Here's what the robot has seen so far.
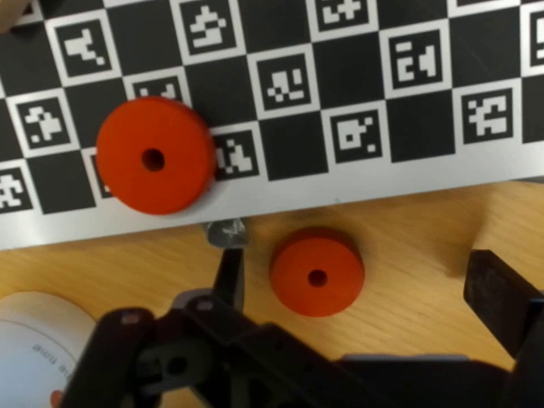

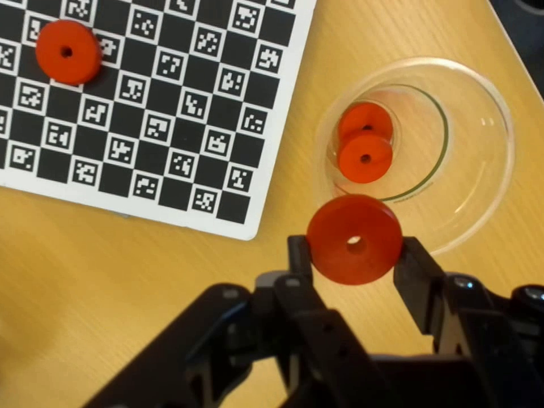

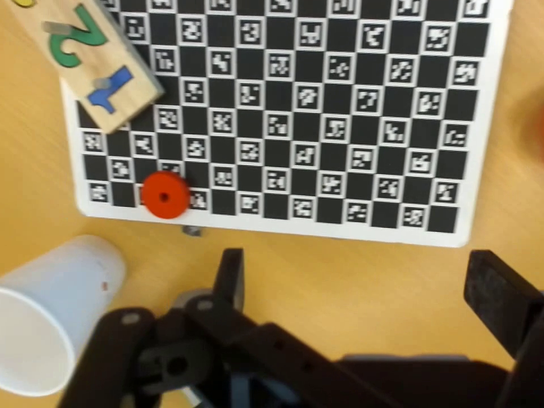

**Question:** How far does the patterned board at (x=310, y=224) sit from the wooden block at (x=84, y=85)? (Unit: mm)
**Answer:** 187

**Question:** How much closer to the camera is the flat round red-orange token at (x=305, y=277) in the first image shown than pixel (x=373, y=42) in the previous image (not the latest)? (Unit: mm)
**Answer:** 120

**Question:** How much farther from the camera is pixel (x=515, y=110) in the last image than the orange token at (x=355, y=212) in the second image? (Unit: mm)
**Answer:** 128

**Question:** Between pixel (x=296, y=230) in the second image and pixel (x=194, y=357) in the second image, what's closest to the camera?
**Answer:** pixel (x=194, y=357) in the second image

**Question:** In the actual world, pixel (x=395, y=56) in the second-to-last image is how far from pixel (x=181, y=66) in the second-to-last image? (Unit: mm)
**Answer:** 143

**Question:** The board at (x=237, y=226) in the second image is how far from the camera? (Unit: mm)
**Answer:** 288

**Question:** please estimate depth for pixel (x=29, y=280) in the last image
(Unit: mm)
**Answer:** 279

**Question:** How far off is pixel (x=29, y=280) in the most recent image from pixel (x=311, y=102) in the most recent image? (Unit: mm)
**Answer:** 223

